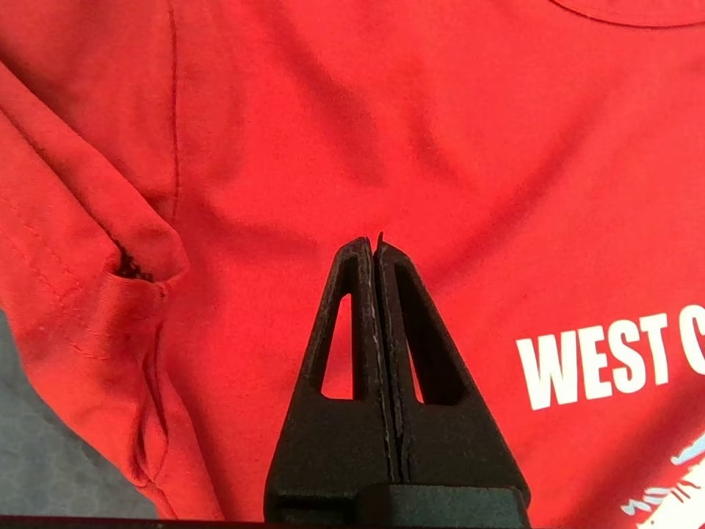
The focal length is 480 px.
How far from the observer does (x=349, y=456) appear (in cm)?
7.4

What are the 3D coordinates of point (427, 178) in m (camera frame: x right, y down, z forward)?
(0.025, -0.029, 0.162)

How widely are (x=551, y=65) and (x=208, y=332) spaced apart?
147 millimetres

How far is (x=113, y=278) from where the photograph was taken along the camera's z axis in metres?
0.12

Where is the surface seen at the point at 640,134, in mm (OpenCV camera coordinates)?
(105, -48, 178)

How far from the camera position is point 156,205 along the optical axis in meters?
0.15

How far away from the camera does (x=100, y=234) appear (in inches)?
5.22

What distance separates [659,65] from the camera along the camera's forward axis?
0.18m

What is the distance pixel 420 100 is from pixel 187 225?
0.09 meters

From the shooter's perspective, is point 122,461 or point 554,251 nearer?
point 122,461

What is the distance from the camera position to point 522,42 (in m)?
0.17

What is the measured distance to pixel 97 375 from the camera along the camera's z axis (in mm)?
124

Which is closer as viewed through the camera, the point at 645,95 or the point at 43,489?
the point at 43,489

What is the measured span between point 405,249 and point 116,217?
3.57 inches

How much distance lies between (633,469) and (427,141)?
135mm

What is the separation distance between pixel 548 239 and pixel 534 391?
0.173 ft

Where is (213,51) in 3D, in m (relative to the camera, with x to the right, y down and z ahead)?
(-0.045, -0.069, 0.152)

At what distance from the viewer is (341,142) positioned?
16.0cm

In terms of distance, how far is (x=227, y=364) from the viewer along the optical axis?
5.86 inches

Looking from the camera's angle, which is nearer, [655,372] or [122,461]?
[122,461]

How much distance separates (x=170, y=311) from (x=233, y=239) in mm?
30
